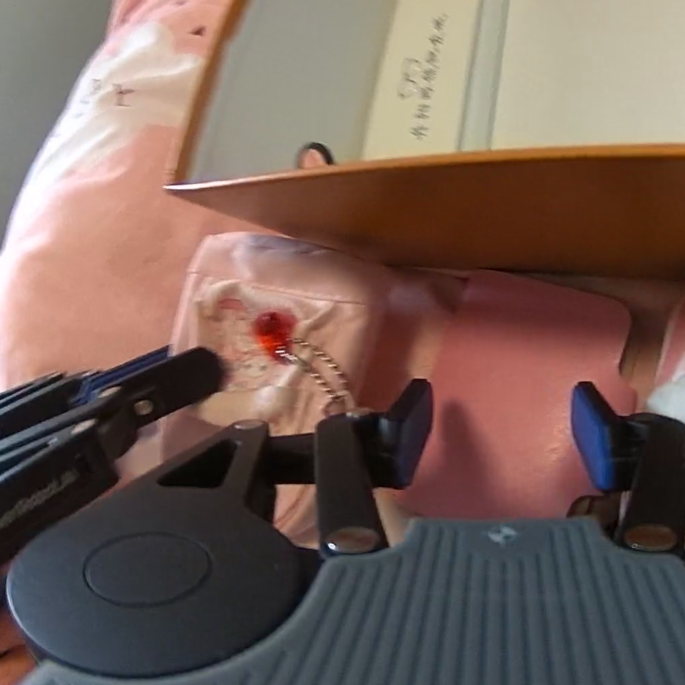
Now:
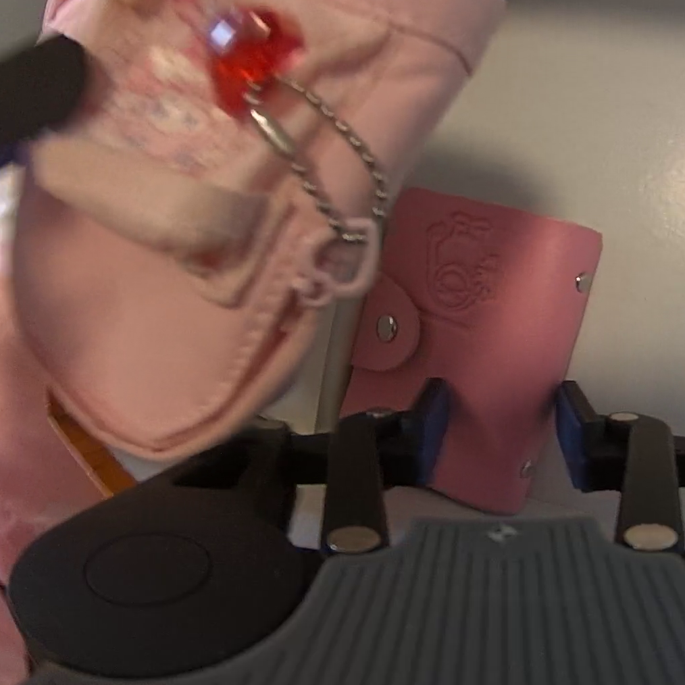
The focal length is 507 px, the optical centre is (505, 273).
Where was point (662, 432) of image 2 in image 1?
on the gripper
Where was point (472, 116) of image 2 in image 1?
out of view
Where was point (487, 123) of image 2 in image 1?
out of view
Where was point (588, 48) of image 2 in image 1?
out of view
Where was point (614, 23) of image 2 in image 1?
out of view
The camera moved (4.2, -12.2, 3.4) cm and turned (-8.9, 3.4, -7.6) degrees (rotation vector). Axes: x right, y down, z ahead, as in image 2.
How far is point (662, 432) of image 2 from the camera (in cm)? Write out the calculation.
Same point in image 1: it moves with the camera, so can't triangulate
Depth by eye ≈ 8.9 cm
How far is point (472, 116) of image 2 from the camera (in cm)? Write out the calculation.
Same point in image 1: out of view, so can't triangulate
Depth by eye ≈ 17.5 cm
